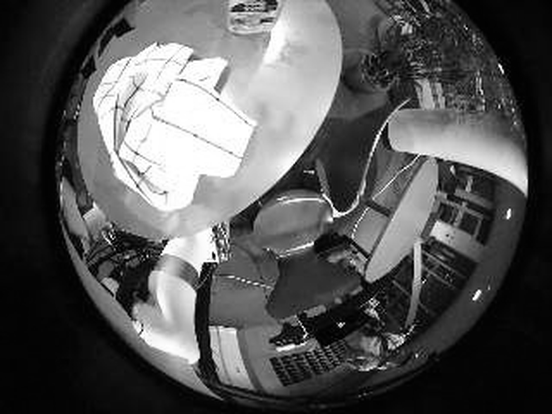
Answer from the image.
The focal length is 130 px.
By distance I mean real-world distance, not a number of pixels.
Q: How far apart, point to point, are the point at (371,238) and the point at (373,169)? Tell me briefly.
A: 50.8 in
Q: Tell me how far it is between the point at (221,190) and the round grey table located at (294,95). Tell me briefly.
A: Approximately 8.6 in.
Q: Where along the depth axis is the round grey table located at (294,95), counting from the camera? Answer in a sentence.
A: It's 8.6 in away.
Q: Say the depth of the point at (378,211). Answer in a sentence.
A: That's 34.9 in.
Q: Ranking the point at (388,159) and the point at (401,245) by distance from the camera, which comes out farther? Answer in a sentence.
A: The point at (388,159), it's more distant.
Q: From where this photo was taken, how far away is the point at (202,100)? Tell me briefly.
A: Maybe 5.0 in.
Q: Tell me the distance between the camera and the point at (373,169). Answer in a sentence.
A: I'd say 56.1 in.
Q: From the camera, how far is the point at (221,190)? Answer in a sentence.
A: The camera is 8.5 in from the point at (221,190).
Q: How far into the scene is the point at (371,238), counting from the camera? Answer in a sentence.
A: I'd estimate 72.6 in.
